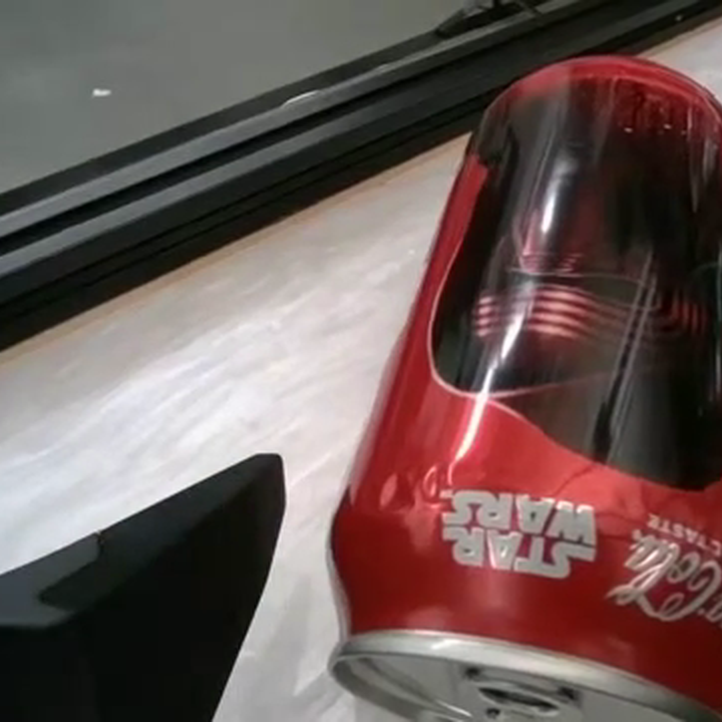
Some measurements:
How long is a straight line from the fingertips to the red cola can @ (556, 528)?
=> 1.4 in
